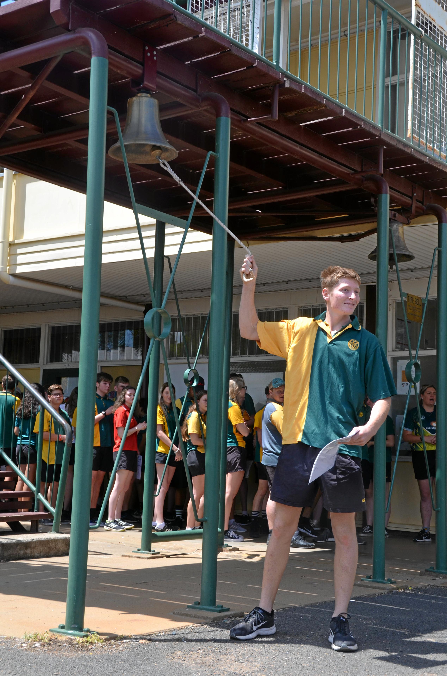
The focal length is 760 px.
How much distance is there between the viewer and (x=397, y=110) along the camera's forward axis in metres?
7.44

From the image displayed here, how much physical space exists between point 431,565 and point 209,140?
4.92 meters

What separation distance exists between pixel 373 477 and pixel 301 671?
5.53 m

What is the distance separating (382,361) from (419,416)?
388cm

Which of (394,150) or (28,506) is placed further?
(28,506)

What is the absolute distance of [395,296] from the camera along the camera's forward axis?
11500 millimetres

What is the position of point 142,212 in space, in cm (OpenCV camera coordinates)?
(-54, -83, 501)

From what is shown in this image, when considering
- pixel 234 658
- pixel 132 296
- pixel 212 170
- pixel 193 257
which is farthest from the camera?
pixel 132 296

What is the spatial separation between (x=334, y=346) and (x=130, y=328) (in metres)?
10.1

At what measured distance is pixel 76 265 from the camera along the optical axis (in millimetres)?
11281

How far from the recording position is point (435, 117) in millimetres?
8094

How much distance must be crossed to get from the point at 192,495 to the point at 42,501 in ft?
8.48

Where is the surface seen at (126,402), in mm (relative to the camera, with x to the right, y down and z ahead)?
(-1279, 842, 10000)

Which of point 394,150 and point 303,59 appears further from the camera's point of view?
point 303,59

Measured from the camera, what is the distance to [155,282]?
7.58m

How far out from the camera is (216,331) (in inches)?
197

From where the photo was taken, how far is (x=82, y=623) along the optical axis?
406 centimetres

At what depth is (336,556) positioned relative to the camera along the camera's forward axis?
14.0 ft

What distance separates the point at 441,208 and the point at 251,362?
5.48m

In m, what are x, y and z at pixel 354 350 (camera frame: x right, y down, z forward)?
(0.76, 0.07, 4.40)

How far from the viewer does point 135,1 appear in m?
4.28

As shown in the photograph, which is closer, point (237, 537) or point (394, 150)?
point (394, 150)

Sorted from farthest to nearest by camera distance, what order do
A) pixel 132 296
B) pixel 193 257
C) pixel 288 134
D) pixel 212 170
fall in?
pixel 132 296 → pixel 193 257 → pixel 212 170 → pixel 288 134
